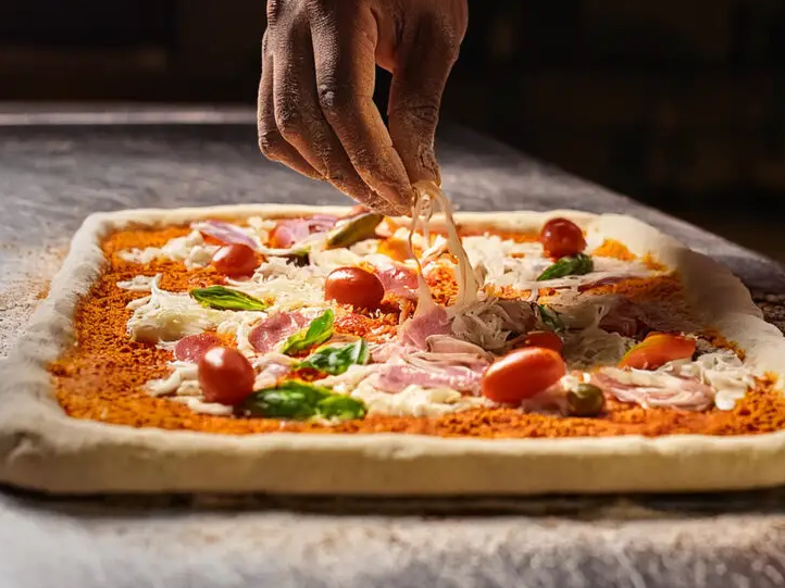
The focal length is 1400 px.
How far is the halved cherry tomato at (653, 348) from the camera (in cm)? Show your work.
Opposite edges: (619, 364), (696, 340)
Physical size ≈ 3.3 cm
Size in pixels = √((696 - 619)² + (364 - 340)²) = 81 px
Distance = focal length × physical size / size in pixels = 1400 × 3.3 / 81 = 57.0 cm
